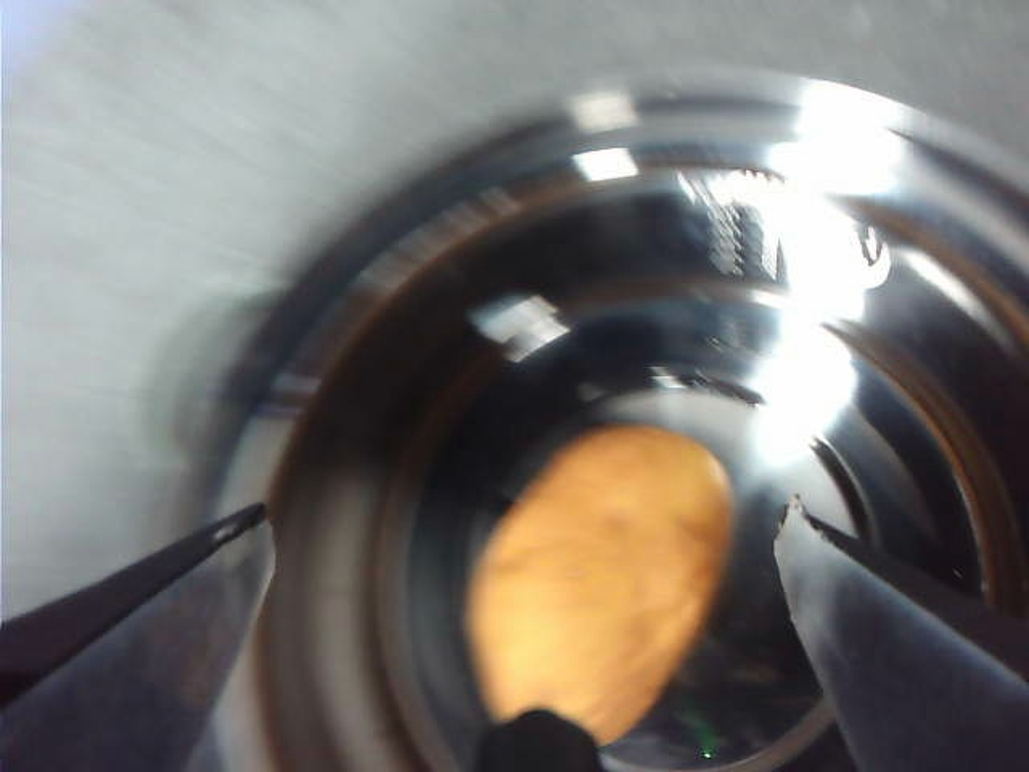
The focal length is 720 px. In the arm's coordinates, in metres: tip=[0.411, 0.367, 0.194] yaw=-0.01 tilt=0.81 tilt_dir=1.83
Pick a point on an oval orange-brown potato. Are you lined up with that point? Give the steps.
Oval orange-brown potato: at (598, 570)
Going straight down, the gripper lands at: (585, 571)
Gap right in the image ≈ 0.004 m
Gap up in the image ≈ 0.001 m
Image right, in the arm's axes = (cos(yaw), sin(yaw)) = (cos(-0.01), sin(-0.01)) = (1.000, -0.010)
Image up, in the arm's axes = (-sin(yaw), cos(yaw)) = (0.010, 1.000)
Move = gap right · image right + gap up · image up = 0.004 · (1.000, -0.010) + 0.001 · (0.010, 1.000) = (0.004, 0.001) m
Goal = tip + move = (0.411, 0.367) + (0.004, 0.001) = (0.415, 0.368) m
Length of the move = √(0.004² + 0.001²) = 0.004 m
Lined up (within 0.02 m)? 0.004 < 0.02, so yes
